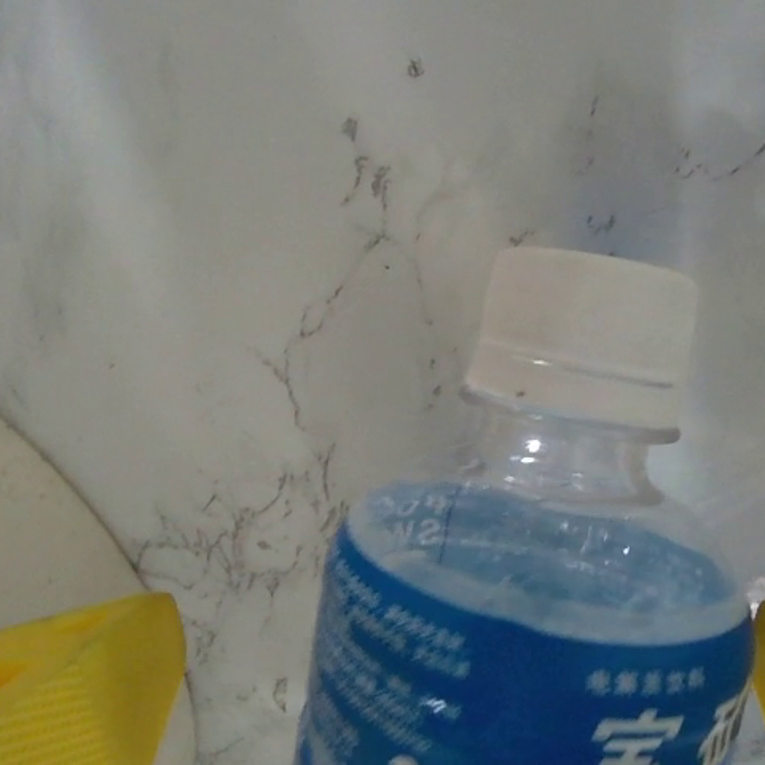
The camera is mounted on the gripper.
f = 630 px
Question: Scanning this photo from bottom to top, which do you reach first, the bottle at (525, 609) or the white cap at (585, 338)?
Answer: the bottle

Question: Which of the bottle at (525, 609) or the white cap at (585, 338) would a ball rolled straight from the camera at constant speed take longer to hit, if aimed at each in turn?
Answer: the white cap

